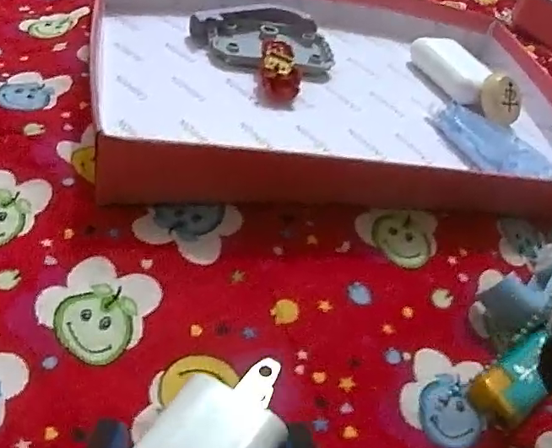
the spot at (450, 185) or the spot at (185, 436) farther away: the spot at (450, 185)
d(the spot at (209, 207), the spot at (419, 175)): 8 centimetres
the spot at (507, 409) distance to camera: 16 centimetres
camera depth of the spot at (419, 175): 20 centimetres
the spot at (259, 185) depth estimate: 19 centimetres
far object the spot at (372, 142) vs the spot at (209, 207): the spot at (372, 142)
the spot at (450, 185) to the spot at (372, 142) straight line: 5 centimetres
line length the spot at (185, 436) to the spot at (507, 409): 12 centimetres
